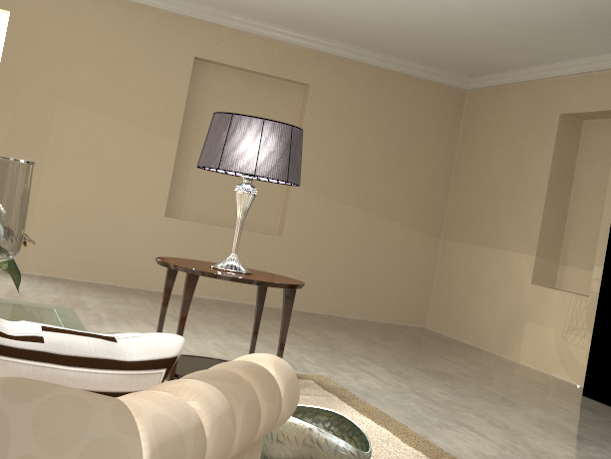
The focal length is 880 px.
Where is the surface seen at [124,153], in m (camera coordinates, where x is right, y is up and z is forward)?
(-1.45, 0.61, 7.10)

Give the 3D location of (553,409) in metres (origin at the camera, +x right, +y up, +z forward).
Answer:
(1.38, -1.00, 4.89)

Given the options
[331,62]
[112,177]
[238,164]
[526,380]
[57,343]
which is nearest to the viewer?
[57,343]

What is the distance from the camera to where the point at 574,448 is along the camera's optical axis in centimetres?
394

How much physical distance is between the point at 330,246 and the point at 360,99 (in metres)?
1.33

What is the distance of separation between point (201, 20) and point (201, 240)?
1.82m

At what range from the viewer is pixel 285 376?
1497 mm

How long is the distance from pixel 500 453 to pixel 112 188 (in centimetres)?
438

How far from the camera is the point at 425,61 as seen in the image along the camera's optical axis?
7777mm

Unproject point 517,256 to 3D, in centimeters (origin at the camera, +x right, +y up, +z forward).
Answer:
(169, -22, 697)

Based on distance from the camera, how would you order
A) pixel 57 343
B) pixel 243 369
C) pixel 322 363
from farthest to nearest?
1. pixel 322 363
2. pixel 243 369
3. pixel 57 343

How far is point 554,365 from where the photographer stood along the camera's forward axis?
20.8 feet

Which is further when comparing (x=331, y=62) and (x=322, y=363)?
(x=331, y=62)

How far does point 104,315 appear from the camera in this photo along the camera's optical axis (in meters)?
5.44

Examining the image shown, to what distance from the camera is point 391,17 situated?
642 cm

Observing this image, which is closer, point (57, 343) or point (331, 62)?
point (57, 343)

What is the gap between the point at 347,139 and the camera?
25.4ft

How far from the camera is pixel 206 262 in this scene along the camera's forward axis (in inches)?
165

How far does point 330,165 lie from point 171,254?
62.0 inches

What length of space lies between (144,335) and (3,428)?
286 mm

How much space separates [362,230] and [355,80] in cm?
134

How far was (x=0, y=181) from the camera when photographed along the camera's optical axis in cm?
230

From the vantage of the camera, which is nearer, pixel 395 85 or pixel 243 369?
pixel 243 369
